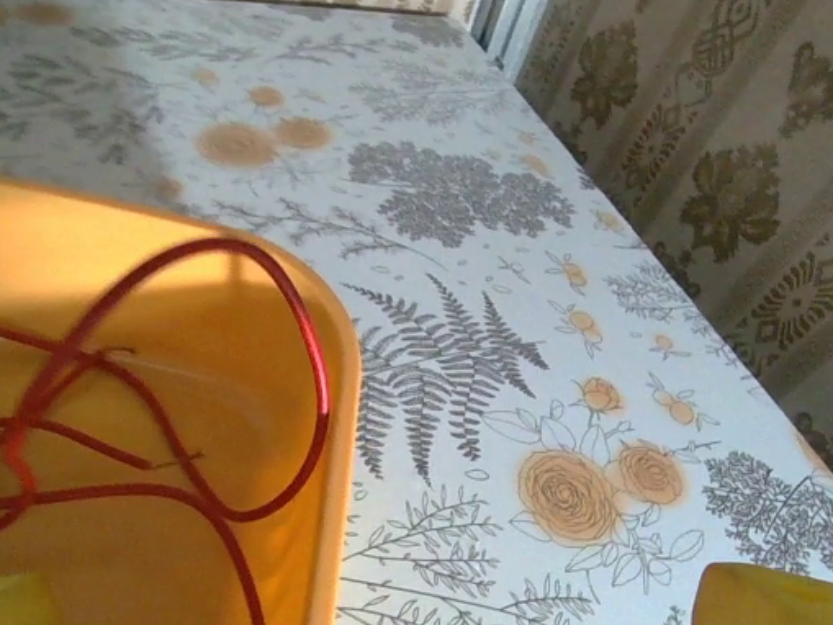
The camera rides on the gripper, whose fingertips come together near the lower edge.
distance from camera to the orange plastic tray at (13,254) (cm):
20.1
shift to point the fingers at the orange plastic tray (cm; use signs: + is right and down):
(-11.3, -1.7)
